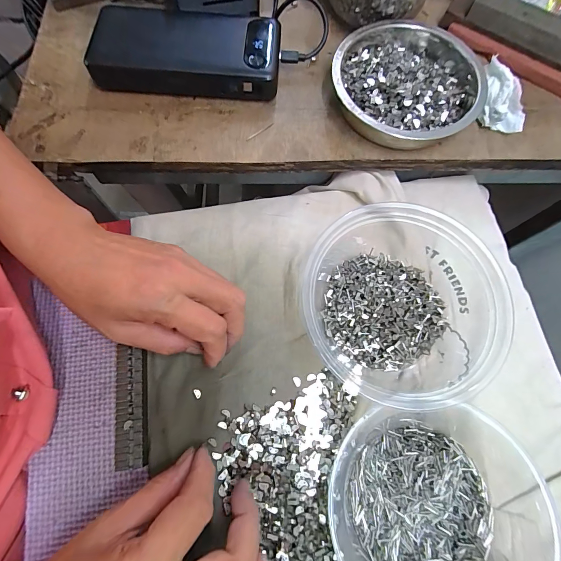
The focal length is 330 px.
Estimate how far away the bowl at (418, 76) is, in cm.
27.4
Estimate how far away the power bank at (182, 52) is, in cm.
28.0
